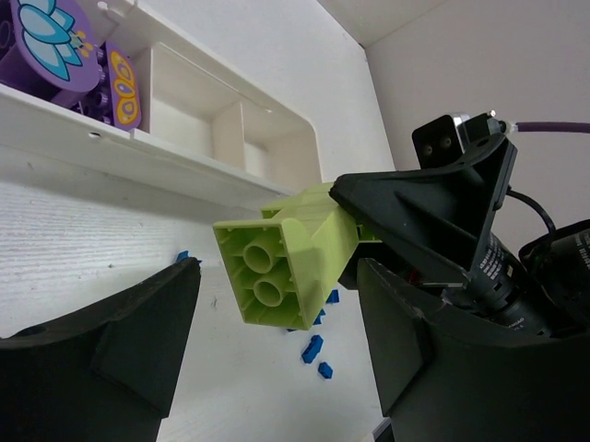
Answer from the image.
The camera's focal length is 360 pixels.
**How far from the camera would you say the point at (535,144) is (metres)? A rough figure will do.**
Roughly 0.66 m.

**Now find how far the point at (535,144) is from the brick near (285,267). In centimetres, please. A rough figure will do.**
About 70 cm apart.

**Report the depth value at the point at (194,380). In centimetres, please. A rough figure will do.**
It's roughly 25 cm from the lens.

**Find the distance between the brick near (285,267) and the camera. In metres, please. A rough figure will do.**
It's about 0.15 m away.

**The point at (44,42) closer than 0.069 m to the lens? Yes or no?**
no

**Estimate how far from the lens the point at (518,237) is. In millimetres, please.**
It's about 675 mm away.

